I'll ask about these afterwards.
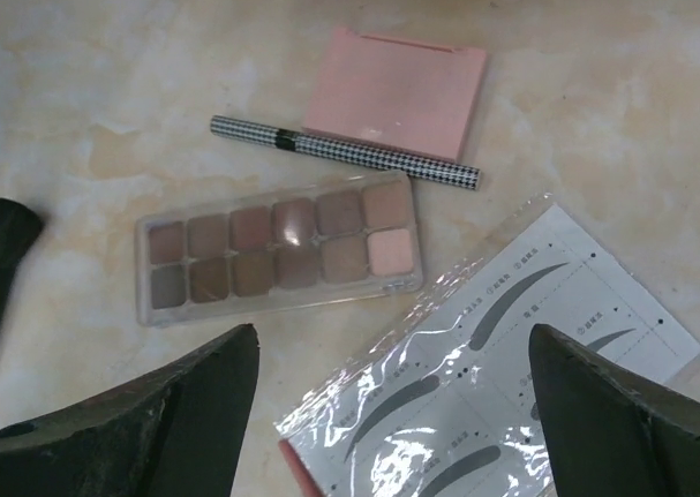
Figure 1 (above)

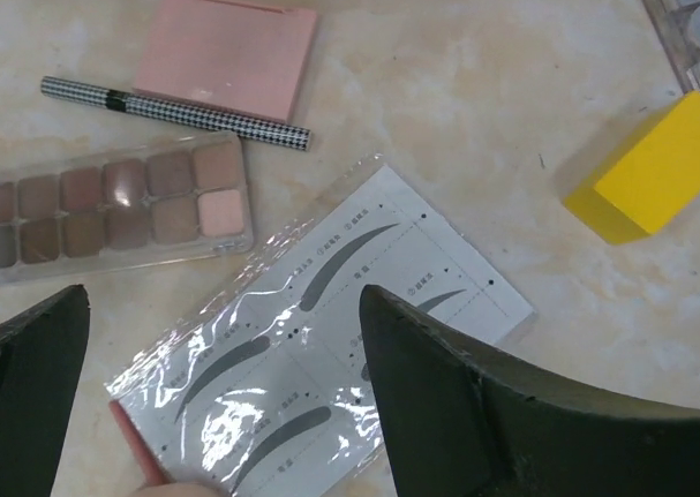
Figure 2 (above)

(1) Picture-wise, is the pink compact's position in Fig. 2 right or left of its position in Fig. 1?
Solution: left
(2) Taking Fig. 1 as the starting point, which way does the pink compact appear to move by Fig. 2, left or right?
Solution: left
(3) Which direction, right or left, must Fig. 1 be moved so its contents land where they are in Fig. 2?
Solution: left
